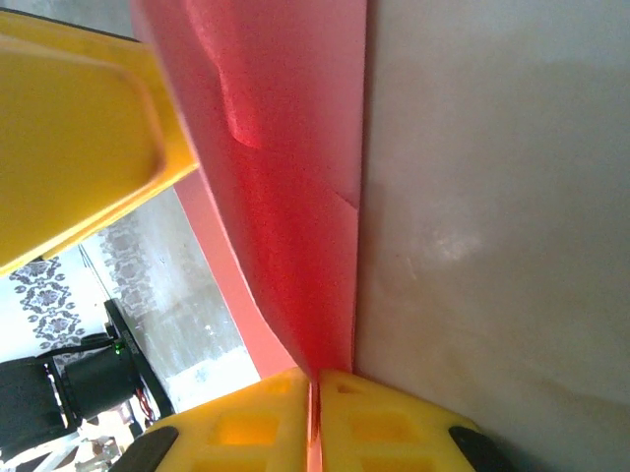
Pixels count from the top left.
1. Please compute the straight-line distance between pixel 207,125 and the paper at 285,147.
Roughly 1.5 centimeters.
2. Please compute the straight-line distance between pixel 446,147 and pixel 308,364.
Roughly 5.4 centimeters.
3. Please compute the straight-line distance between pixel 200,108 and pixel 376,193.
Roughly 3.4 centimeters.
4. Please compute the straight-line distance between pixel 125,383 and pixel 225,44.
Roughly 42.3 centimeters.
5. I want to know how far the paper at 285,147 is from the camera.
6.7 centimeters or so.
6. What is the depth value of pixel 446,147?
5.3 centimeters.
